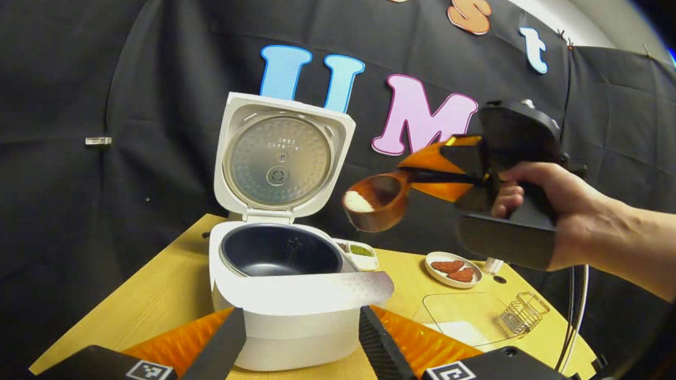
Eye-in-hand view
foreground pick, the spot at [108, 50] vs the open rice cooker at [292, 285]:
open rice cooker at [292, 285]
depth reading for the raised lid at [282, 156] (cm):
46
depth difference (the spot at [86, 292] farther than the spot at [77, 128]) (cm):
7
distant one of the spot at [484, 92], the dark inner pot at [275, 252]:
spot at [484, 92]
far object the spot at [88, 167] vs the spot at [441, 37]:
spot at [441, 37]
